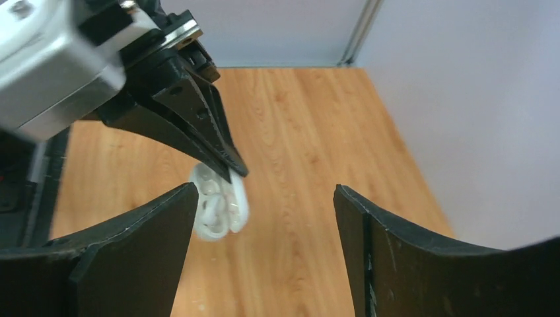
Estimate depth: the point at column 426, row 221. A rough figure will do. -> Around 57 centimeters.
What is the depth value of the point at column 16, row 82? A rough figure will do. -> 8 centimeters.
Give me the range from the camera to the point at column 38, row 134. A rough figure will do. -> Close to 10 centimeters.
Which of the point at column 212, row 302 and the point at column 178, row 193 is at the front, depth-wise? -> I'd say the point at column 178, row 193.
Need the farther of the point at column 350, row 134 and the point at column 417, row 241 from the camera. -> That would be the point at column 350, row 134.
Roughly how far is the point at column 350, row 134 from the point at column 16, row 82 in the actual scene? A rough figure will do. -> 63 centimeters or so.
